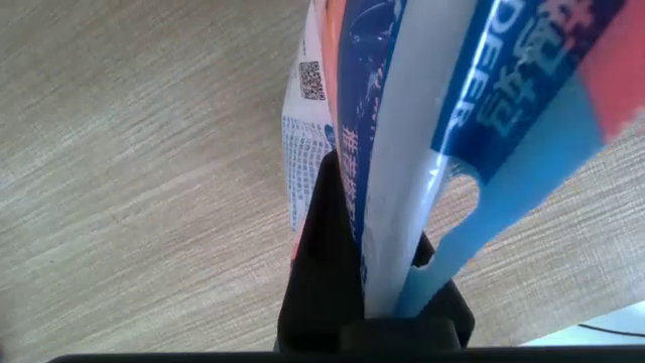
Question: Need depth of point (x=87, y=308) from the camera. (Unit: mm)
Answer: 231 millimeters

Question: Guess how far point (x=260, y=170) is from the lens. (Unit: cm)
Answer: 20.3 centimeters

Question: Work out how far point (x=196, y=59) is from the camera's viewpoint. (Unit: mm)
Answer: 188 millimeters

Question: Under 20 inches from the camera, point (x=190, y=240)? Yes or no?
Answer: yes

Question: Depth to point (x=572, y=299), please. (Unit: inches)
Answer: 8.4 inches

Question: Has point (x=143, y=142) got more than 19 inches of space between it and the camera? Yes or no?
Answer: no

